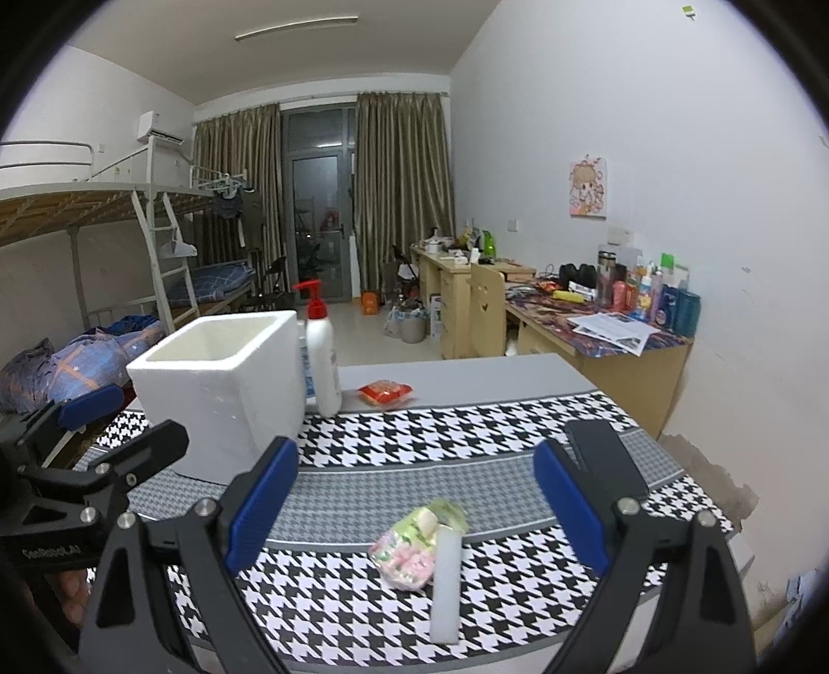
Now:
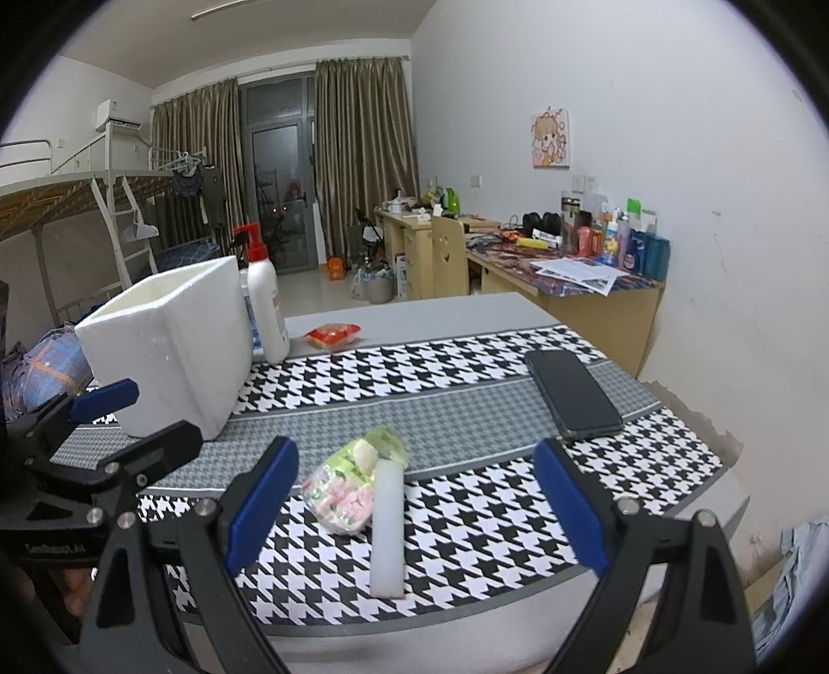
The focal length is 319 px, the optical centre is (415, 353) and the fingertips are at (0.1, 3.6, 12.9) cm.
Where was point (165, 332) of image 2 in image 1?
[234, 394]
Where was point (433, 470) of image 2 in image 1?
[483, 534]
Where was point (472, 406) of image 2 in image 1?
[517, 475]
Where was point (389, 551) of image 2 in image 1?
[447, 605]
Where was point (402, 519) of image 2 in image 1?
[458, 578]
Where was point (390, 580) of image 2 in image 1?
[448, 629]
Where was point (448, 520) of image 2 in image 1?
[496, 579]
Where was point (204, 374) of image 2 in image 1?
[267, 431]
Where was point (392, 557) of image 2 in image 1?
[450, 610]
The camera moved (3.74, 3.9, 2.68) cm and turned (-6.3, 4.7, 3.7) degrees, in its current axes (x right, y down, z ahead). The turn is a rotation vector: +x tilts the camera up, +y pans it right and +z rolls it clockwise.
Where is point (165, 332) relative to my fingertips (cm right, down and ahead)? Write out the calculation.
Match in image 1: (234, 394)
Lens distortion: too large to triangulate
Depth by eye ~ 21.4 cm
Right of the camera ~ -21.8 cm
Down from the camera ~ -1.8 cm
Offset = (right, down, depth) - fingertips = (-21.8, -1.8, 21.4) - (0.1, 3.6, 12.9) = (-21.9, -5.4, 8.5) cm
Between the fingers? no
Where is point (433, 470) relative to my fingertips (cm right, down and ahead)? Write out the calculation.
Match in image 1: (483, 534)
Lens distortion: too large to triangulate
Depth by eye ~ 25.7 cm
Right of the camera ~ 1.5 cm
Down from the camera ~ 9.9 cm
Offset = (right, down, depth) - fingertips = (1.5, 9.9, 25.7) - (0.1, 3.6, 12.9) = (1.4, 6.3, 12.8) cm
Between the fingers? no
